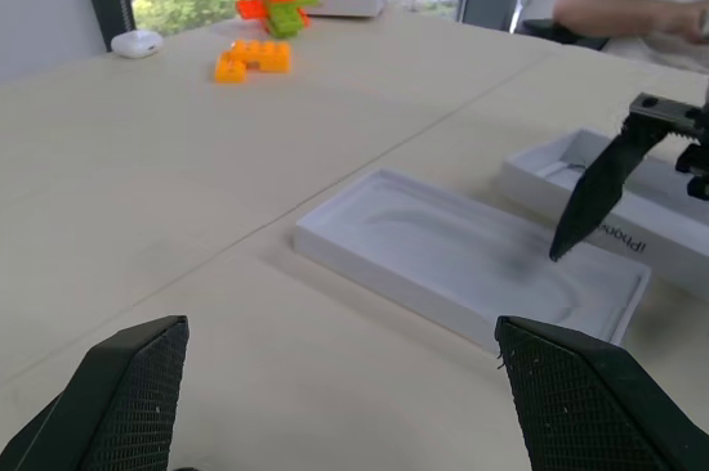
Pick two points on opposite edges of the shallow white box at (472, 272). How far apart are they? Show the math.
Physical size ≈ 18.2 cm
Opposite edges: (312, 211), (624, 330)
Size in the image = √((624 - 312)² + (330 - 211)²) = 334 px
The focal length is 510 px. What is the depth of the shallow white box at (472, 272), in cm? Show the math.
Distance from the camera = focal length · physical size / size in the image = 510 · 18.2 / 334 = 27.8 cm
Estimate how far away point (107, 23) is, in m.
0.758
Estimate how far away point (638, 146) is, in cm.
24.8
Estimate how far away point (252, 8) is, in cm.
60.7
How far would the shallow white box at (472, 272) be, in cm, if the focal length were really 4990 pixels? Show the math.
Distance from the camera = focal length · physical size / size in the image = 4990 · 18.2 / 334 = 271.9 cm
